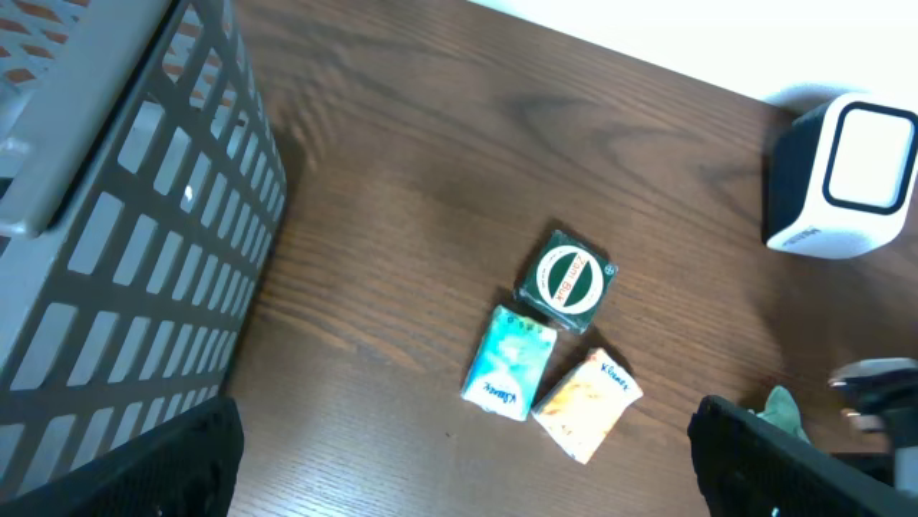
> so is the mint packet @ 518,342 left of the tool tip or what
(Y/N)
N
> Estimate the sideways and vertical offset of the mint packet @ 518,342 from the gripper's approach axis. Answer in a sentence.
Shift 4.3 cm right and 14.1 cm down.
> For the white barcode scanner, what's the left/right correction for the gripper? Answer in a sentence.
It's 30.6 cm right.
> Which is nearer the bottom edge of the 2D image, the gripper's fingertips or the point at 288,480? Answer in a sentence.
The point at 288,480 is closer to the bottom edge than the gripper's fingertips.
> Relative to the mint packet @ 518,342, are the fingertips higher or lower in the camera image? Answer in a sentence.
The fingertips are lower in the camera image.
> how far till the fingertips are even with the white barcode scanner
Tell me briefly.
The white barcode scanner: 29.9 cm.
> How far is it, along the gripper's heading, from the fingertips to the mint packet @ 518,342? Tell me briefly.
Still 22.0 cm.
